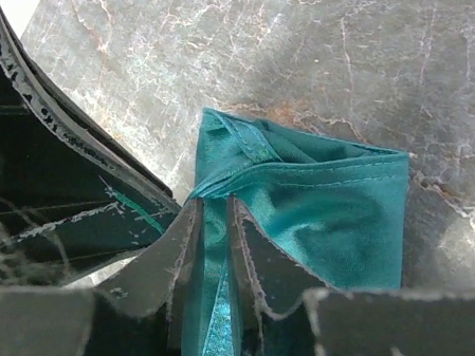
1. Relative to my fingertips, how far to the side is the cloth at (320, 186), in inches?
right 1.4 in
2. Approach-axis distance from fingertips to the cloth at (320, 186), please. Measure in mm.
approx. 6 mm
